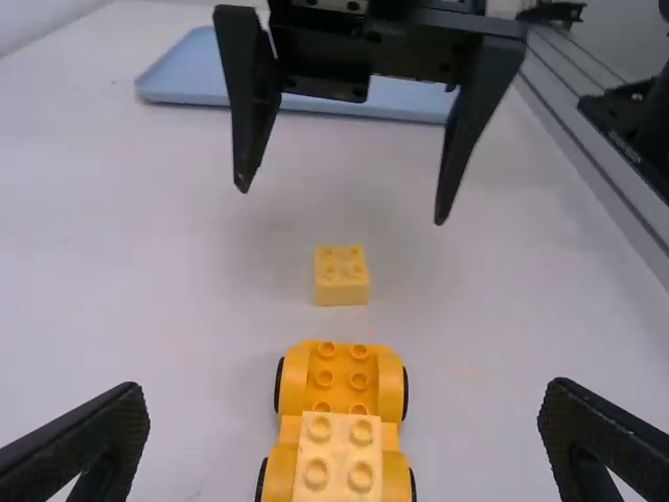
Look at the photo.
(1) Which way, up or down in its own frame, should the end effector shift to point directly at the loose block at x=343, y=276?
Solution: Down.
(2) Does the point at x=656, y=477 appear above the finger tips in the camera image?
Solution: Nope.
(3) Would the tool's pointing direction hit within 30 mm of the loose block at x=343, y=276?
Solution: Nope.
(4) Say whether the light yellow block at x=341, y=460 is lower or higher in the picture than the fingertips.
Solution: Lower.
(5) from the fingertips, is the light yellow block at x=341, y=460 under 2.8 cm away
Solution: Nope.
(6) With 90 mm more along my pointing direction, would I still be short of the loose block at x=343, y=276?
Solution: Yep.
